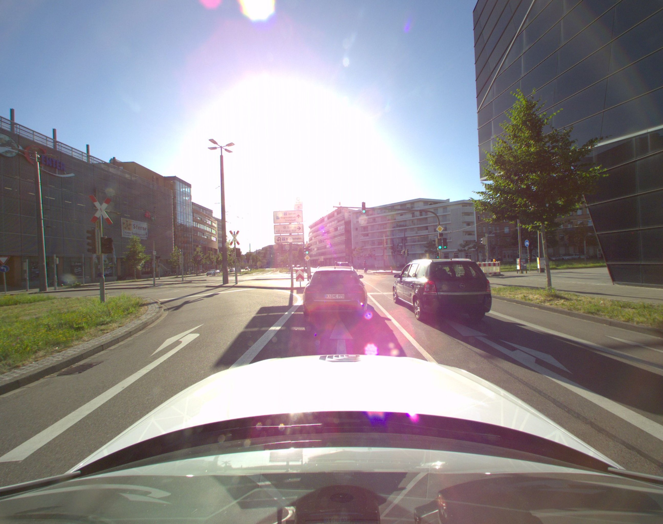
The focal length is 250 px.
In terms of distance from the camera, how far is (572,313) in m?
6.74

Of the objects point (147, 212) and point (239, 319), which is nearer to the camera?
point (239, 319)

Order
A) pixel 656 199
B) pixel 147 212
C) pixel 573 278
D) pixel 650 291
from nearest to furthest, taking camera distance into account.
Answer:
pixel 650 291
pixel 656 199
pixel 573 278
pixel 147 212

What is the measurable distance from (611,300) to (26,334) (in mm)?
15570

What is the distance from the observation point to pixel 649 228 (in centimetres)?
945

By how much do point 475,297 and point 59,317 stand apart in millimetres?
12873

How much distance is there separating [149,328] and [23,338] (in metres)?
2.39

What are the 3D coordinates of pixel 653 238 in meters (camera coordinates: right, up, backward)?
(12.00, 0.82, -9.39)

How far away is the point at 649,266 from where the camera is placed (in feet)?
31.1

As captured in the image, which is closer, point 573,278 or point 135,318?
point 135,318

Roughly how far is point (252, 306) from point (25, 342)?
17.4ft

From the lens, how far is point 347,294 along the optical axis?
6.40 meters

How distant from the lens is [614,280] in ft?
35.3

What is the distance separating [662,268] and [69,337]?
18248 mm

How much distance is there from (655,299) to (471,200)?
20.5 feet

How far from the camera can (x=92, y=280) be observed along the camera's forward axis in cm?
4618

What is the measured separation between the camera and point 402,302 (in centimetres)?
907

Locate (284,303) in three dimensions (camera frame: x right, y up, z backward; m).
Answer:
(-2.00, -1.65, -9.68)

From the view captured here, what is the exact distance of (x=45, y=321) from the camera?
751 cm

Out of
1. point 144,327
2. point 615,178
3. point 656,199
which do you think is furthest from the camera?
point 615,178

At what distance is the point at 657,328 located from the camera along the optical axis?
496cm

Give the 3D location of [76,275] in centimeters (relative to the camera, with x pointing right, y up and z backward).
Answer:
(-4562, -253, -4355)
